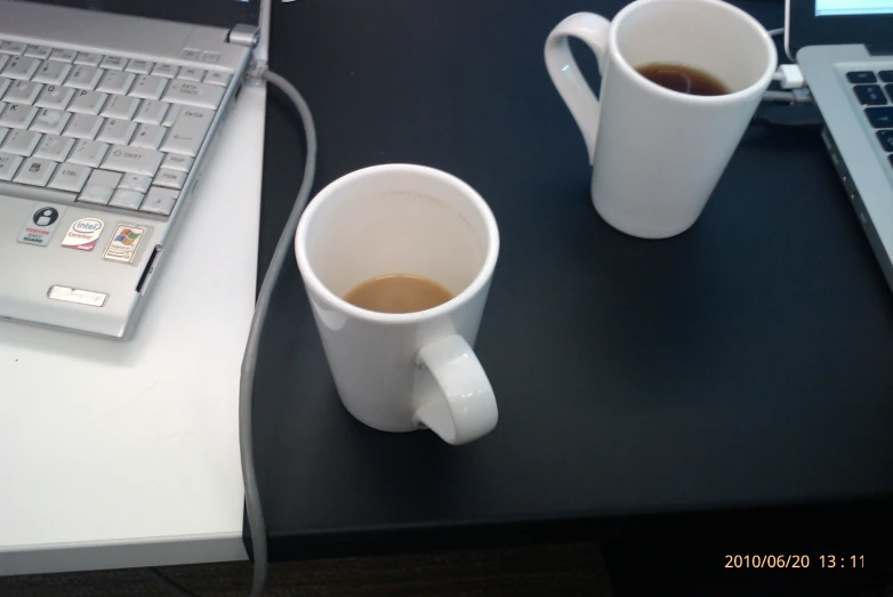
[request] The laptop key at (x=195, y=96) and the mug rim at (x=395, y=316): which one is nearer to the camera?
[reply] mug rim
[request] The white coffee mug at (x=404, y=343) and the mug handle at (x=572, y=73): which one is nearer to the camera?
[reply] white coffee mug
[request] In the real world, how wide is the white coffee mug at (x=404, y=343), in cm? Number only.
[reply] 7.7
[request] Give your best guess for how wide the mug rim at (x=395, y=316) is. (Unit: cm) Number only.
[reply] 8.2
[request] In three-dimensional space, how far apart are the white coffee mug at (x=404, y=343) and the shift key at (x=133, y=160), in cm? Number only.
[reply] 20.1
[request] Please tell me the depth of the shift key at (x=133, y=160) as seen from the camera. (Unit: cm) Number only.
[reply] 50.8
